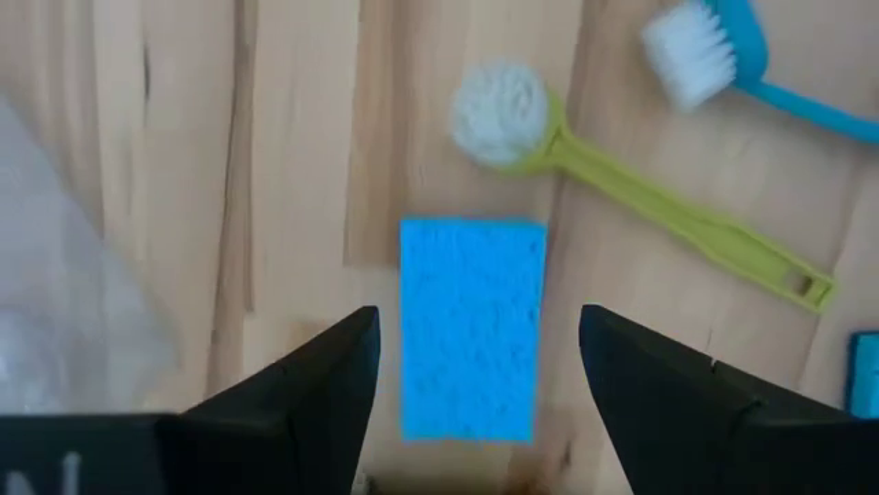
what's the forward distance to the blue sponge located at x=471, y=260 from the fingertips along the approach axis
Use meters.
0.083 meters
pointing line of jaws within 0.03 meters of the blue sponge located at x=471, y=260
yes
